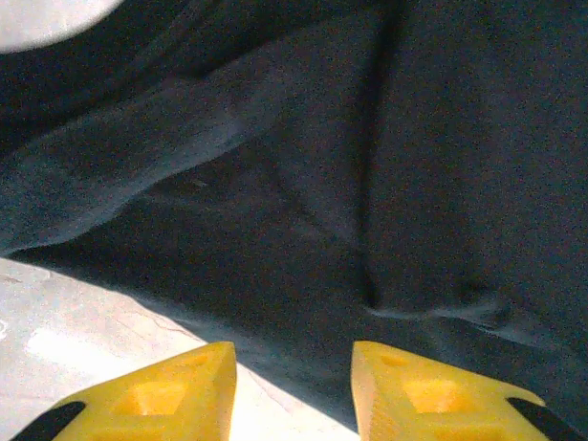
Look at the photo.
(1) what depth is the surface at (94, 79) at
(Unit: millimeters) Leave out the unit.
Solution: 141
(2) Which is closest to the camera between the surface at (56, 17) and the surface at (203, 377)?
Solution: surface at (203, 377)
(3) depth from camera for the surface at (210, 298)
(Unit: millimeters) Leave out the unit.
Solution: 171
(4) How far is the surface at (447, 127) from where the picture was taken in millimeters? Leave out the unit.
Solution: 203
(5) I want to know how far the surface at (47, 355) is from the camera. (Unit: millimeters) Leave out the unit.
Solution: 157
(6) Need depth of the surface at (340, 217) from the camera. (Unit: millimeters) Leave out the unit.
Solution: 189
(7) how far apart the surface at (340, 217) and the surface at (203, 377)
(Unit: millimeters) Leave out the unit.
Solution: 129
